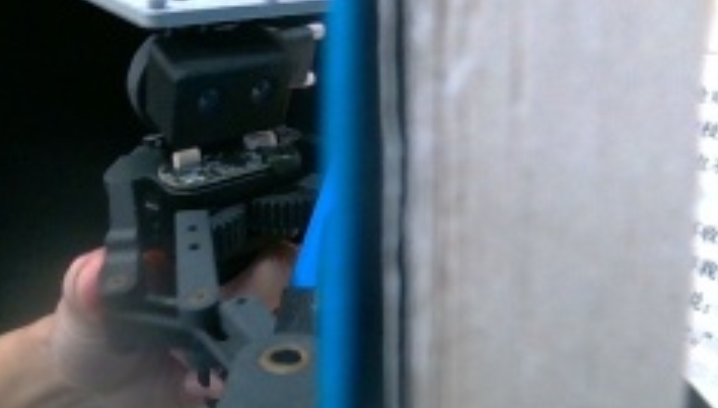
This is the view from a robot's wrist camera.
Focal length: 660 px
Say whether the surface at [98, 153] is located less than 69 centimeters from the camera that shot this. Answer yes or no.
No

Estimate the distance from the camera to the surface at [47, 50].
116.7 centimeters.

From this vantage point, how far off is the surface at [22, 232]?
Approximately 125.7 centimeters.

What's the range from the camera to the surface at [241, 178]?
It's about 22.8 centimeters away.

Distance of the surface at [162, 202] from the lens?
The camera is 22.4 centimeters from the surface at [162, 202].

